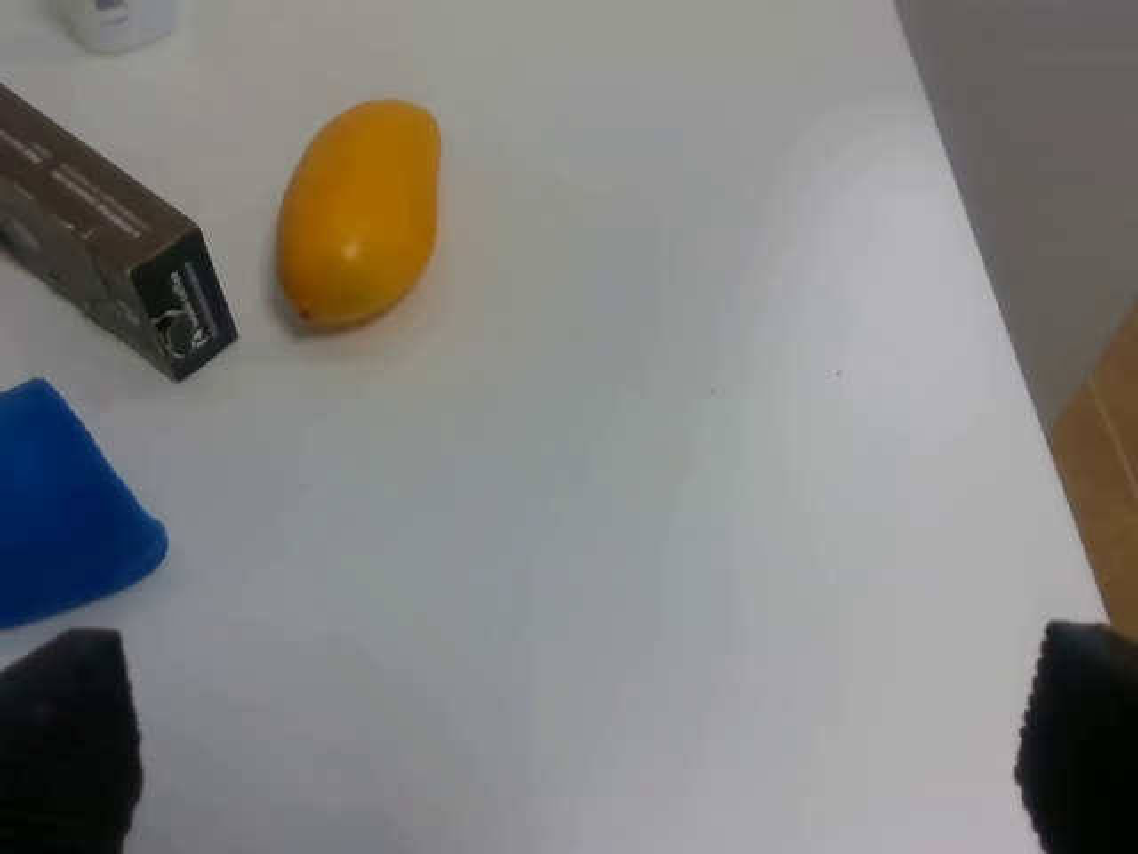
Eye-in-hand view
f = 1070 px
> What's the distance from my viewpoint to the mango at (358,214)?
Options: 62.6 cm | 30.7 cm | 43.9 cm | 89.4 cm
43.9 cm
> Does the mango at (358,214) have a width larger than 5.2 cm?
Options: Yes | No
Yes
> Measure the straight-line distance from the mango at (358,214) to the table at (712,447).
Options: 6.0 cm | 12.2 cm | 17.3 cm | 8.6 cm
17.3 cm
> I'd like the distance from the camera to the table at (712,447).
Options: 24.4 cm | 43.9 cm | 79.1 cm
43.9 cm
